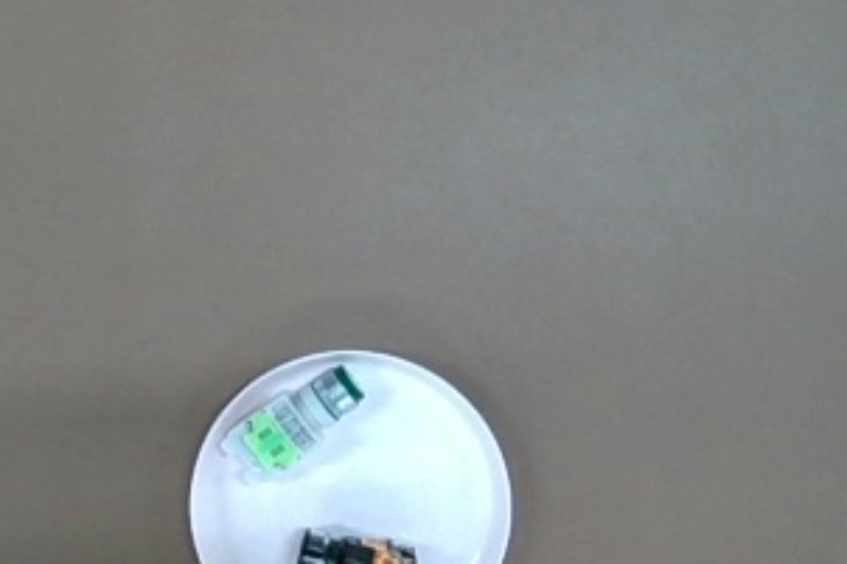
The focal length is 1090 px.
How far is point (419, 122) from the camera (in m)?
0.605
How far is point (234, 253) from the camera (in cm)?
61.9
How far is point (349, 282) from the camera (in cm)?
62.1
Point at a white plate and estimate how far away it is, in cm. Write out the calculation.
Location: (413, 475)
Opposite edges: (192, 507), (509, 507)
Span in the image = 509 - 192 = 317 px
Physical span ≈ 18.3 cm
Depth = focal length * physical span / span in the image = 1090 * 18.3 / 317 = 62.9 cm
